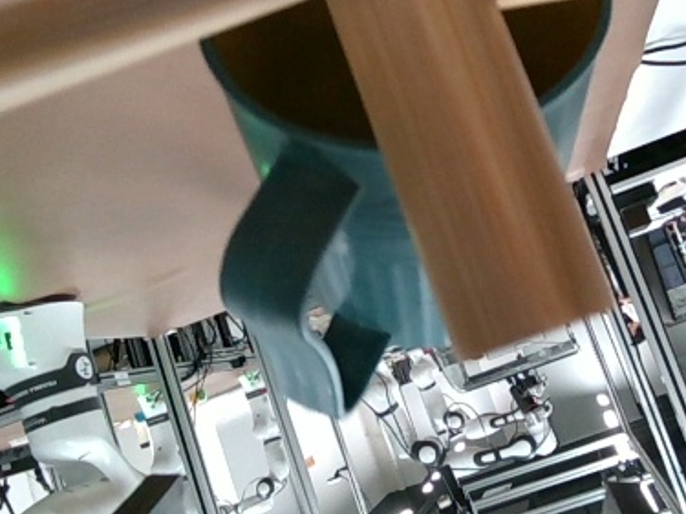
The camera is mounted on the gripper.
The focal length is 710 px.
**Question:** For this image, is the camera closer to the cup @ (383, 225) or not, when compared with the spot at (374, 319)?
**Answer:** Yes.

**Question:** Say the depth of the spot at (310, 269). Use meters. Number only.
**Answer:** 0.131

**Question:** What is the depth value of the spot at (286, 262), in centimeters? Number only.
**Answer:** 13.3

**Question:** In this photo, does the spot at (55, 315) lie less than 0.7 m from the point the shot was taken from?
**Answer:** No.

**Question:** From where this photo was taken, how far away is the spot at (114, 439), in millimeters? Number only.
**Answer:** 1195

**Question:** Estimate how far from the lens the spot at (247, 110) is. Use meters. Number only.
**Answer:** 0.132

